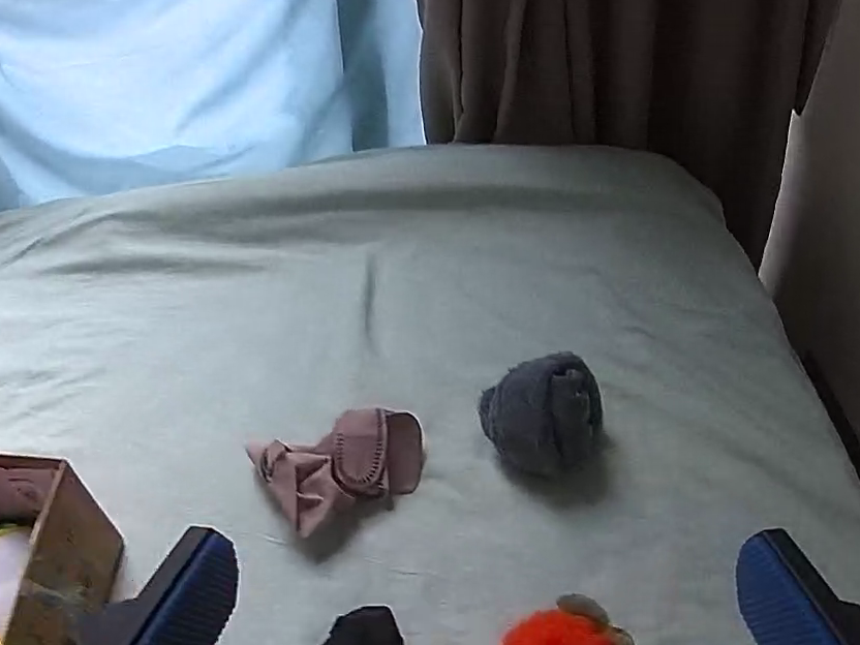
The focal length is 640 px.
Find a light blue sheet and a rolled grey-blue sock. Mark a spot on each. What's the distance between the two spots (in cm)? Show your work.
Light blue sheet: pixel (150, 6), depth ≈ 80.3 cm
Rolled grey-blue sock: pixel (545, 411), depth ≈ 40.6 cm
Offset across the image ≈ 82.1 cm
Depth offset = 80.3 - 40.6 = 39.7 cm
Total distance = √(offset across the image² + depth offset²) = √(82.1² + 39.7²) = 91.2 cm
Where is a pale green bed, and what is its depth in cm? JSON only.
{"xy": [233, 316], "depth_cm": 59.0}
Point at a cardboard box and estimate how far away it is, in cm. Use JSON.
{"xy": [63, 563], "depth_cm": 32.2}
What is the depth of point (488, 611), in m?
0.367
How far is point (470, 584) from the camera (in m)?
0.380
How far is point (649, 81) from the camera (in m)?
0.770
